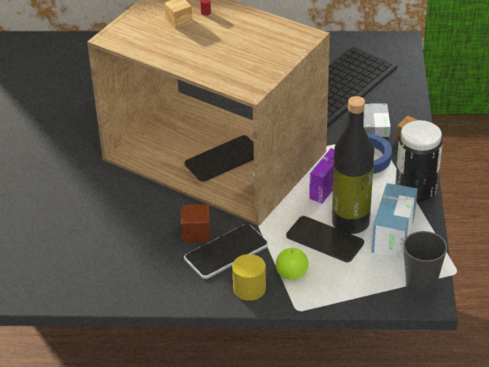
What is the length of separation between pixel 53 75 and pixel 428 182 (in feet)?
3.06

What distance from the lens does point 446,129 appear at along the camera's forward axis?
13.461 feet

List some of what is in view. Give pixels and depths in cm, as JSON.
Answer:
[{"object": "box", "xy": [322, 178], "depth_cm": 242.6}, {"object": "cap", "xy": [205, 7], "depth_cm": 243.3}]

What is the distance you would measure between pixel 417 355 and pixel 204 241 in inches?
46.48

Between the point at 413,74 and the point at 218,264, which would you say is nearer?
the point at 218,264

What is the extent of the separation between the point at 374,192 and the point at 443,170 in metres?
1.50

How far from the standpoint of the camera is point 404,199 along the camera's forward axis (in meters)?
2.37

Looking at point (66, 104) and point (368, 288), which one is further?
point (66, 104)

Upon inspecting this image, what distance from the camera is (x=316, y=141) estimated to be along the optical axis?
252.9cm

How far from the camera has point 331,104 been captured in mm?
2688

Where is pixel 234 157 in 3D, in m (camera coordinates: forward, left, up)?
(2.562, 0.022, 0.055)

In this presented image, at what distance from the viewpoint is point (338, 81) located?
275.0 centimetres

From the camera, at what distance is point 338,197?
2356 millimetres

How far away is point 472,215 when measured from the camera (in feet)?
12.43

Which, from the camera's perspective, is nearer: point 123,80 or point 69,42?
point 123,80

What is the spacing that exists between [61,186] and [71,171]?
0.05 m

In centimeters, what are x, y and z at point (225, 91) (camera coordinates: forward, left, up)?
(225.9, 3.5, 17.1)

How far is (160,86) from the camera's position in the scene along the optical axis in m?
2.67
